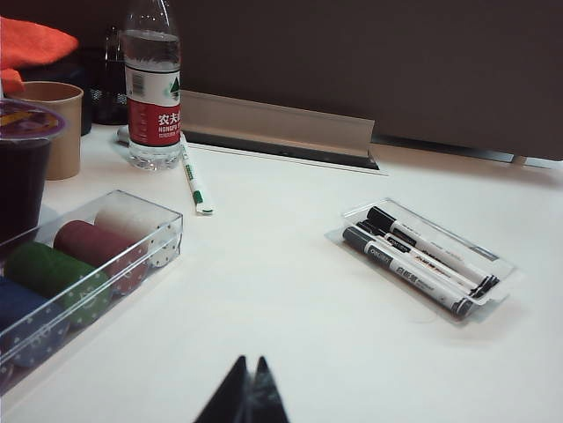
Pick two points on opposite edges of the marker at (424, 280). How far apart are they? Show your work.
Real size ≈ 13.8 cm
Edge pixels: (346, 228), (469, 310)
Apparent size = √((469 − 346)² + (310 − 228)²) = 148 px
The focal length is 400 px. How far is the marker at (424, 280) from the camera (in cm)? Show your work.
Distance from the camera = focal length × real size ÷ apparent size = 400 × 13.8 ÷ 148 = 37.3 cm
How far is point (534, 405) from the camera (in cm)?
28.3
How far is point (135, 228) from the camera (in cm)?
33.3
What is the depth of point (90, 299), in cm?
27.6
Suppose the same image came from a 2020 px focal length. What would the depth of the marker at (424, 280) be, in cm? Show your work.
Distance from the camera = focal length × real size ÷ apparent size = 2020 × 13.8 ÷ 148 = 188.4 cm
